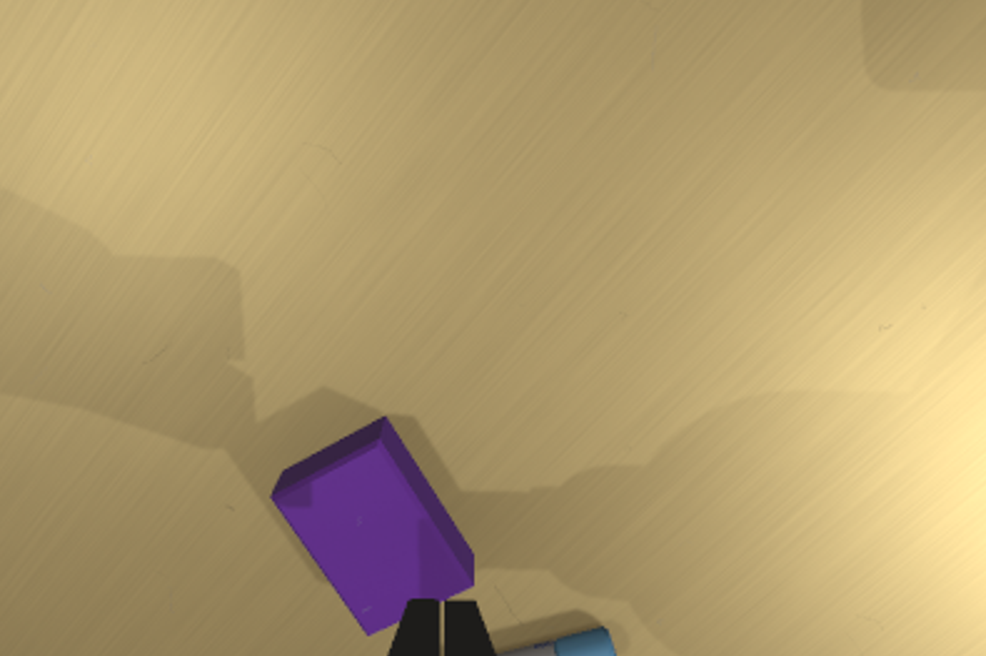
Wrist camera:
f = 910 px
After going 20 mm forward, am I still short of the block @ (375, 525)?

yes

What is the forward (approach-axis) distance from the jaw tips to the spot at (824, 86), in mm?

48 mm

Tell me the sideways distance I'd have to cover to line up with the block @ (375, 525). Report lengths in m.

0.014 m to the left

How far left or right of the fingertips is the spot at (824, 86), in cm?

7.3 cm to the right

